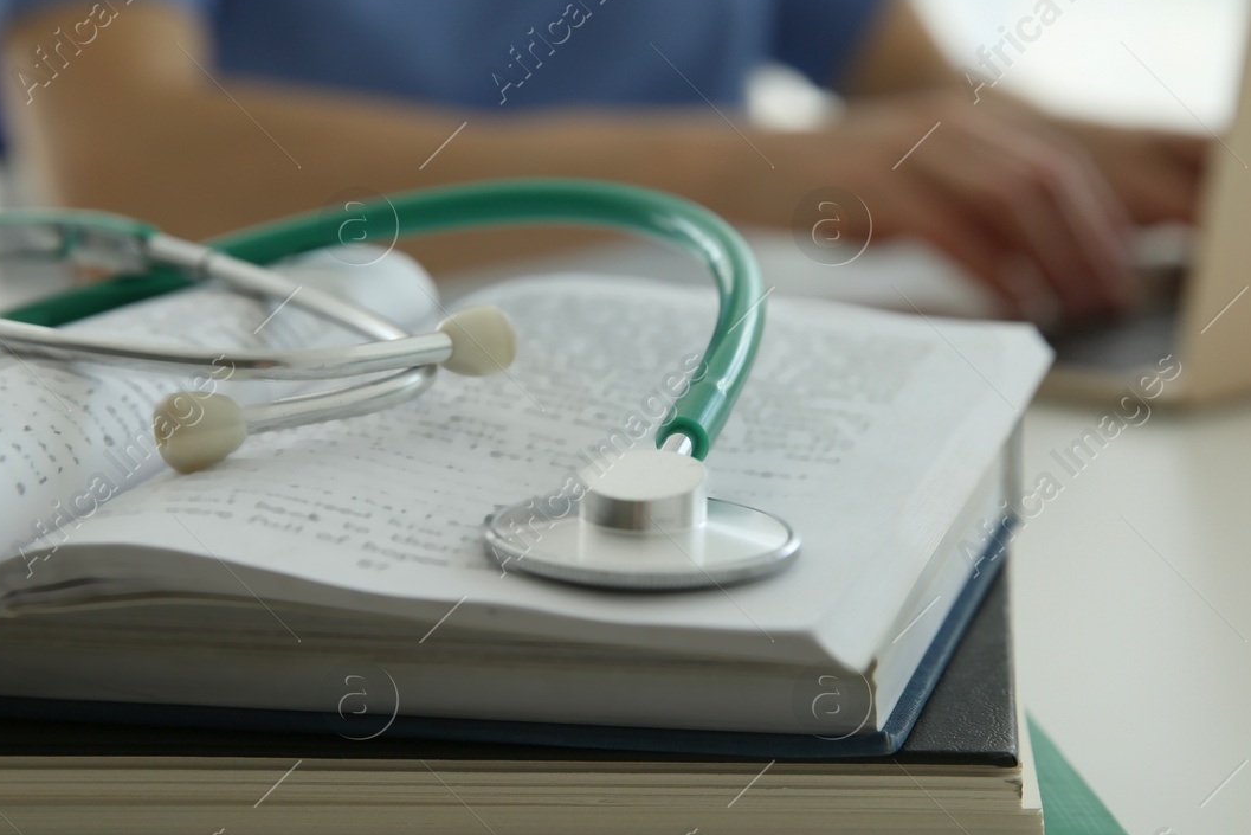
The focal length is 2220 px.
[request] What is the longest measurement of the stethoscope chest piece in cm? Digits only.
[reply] 4.5
